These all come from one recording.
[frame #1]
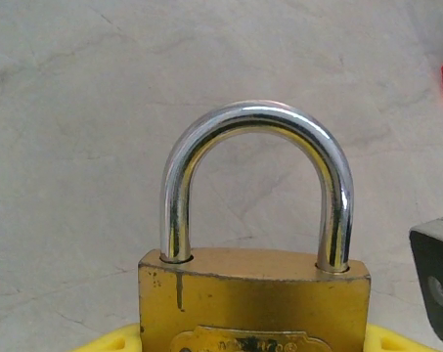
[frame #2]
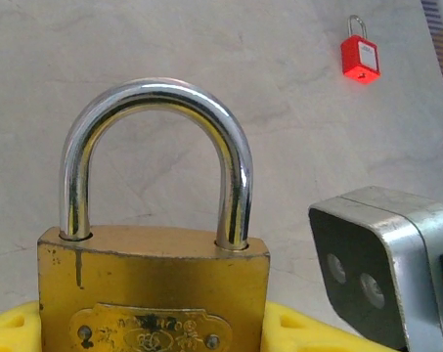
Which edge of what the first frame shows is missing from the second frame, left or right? left
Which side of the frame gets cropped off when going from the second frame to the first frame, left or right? right
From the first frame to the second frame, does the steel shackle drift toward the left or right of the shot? left
